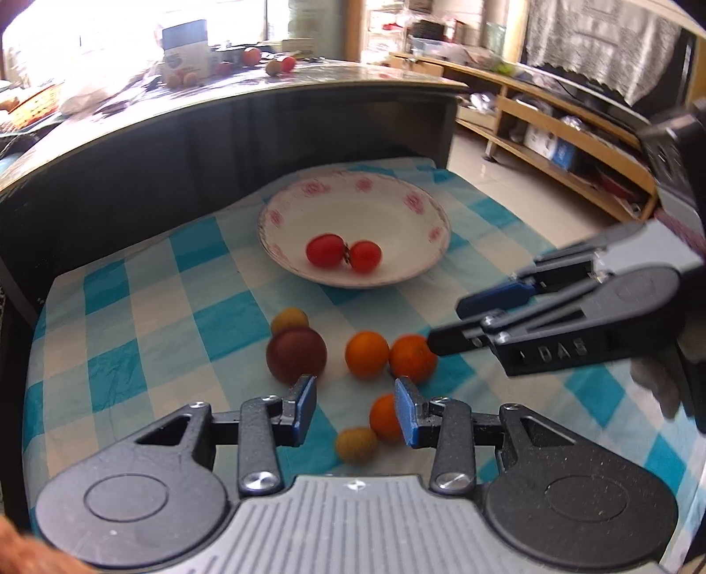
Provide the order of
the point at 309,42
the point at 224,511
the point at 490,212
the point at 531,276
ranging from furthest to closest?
the point at 309,42, the point at 490,212, the point at 531,276, the point at 224,511

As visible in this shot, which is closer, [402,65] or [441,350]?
[441,350]

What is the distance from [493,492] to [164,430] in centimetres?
8.2

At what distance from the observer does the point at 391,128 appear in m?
0.387

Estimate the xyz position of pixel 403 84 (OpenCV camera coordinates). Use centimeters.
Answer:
(5.8, -26.7, 32.7)

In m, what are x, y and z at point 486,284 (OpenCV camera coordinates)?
(0.126, -0.021, 0.299)

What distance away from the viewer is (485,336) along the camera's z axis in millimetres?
162

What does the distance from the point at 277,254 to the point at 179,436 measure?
205mm

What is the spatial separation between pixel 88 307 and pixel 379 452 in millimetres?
300

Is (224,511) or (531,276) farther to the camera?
(531,276)

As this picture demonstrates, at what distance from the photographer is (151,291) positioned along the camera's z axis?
0.271 m

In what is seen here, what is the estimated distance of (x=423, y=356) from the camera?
8.42 inches

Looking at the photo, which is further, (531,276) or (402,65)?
(402,65)

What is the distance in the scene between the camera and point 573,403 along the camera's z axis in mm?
215

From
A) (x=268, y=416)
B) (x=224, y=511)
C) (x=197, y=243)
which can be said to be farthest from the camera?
(x=197, y=243)

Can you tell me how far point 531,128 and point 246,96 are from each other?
1278mm

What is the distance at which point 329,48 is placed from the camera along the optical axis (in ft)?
7.134

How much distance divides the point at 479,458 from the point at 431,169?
0.382 m

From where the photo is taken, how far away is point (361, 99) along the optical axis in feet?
1.078

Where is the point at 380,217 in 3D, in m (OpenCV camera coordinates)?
(0.027, -0.095, 0.344)

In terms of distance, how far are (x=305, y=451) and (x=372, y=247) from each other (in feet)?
0.564

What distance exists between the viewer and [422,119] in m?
0.399

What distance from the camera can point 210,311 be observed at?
0.861 ft
